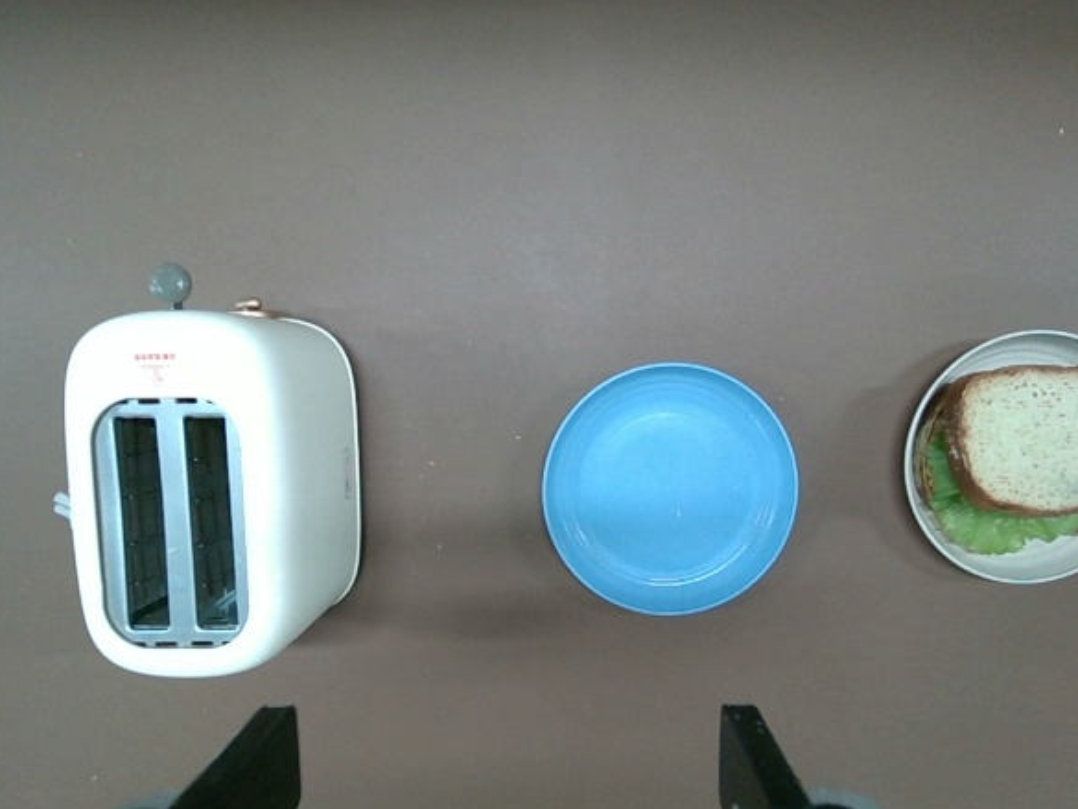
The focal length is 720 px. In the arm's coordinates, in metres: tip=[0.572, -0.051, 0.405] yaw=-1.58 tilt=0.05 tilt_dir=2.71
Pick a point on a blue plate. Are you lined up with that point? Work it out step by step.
Blue plate: pixel (671, 461)
Going straight down, the gripper lands at: (555, 460)
Error right in the image ≈ 0.092 m
Error up in the image ≈ -0.005 m
Image right, in the arm's axes = (cos(yaw), sin(yaw)) = (cos(-1.58), sin(-1.58)) = (-0.009, -1.000)
Image up, in the arm's axes = (-sin(yaw), cos(yaw)) = (1.000, -0.009)
Move = error right × image right + error up × image up = 0.092 × (-0.009, -1.000) + (-0.005) × (1.000, -0.009) = (-0.006, -0.092) m
Target = tip + move = (0.572, -0.051) + (-0.006, -0.092) = (0.566, -0.143) m
Distance to move = √((-0.006)² + (-0.092)²) = 0.092 m
Lined up (within 0.02 m)? 0.092 ≥ 0.02, so no
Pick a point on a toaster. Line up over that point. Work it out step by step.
Toaster: pixel (209, 502)
Going straight down, the gripper lands at: (555, 460)
Error right in the image ≈ -0.211 m
Error up in the image ≈ -0.004 m
Image right, in the arm's axes = (cos(yaw), sin(yaw)) = (cos(-1.58), sin(-1.58)) = (-0.009, -1.000)
Image up, in the arm's axes = (-sin(yaw), cos(yaw)) = (1.000, -0.009)
Move = error right × image right + error up × image up = -0.211 × (-0.009, -1.000) + (-0.004) × (1.000, -0.009) = (-0.002, 0.211) m
Target = tip + move = (0.572, -0.051) + (-0.002, 0.211) = (0.570, 0.160) m
Distance to move = √((-0.002)² + 0.211²) = 0.211 m
Lined up before moving (within 0.02 m)? 0.211 ≥ 0.02, so no
